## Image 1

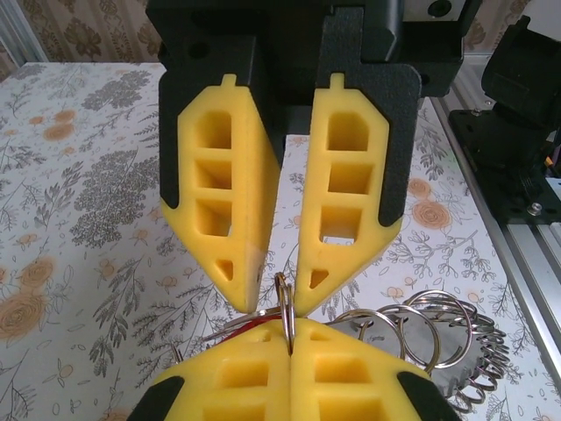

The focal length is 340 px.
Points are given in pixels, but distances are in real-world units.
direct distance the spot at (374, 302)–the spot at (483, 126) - 25.8 centimeters
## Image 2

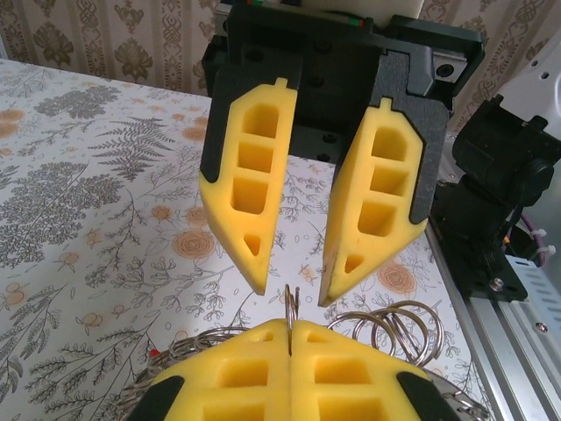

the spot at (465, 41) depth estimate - 11.8 centimeters
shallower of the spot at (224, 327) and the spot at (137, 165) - The spot at (224, 327)
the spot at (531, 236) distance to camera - 43.1 centimeters
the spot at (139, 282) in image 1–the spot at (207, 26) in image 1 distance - 26.8 centimeters
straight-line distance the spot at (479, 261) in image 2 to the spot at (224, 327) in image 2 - 28.0 centimeters
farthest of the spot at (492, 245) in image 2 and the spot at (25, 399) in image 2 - The spot at (492, 245) in image 2
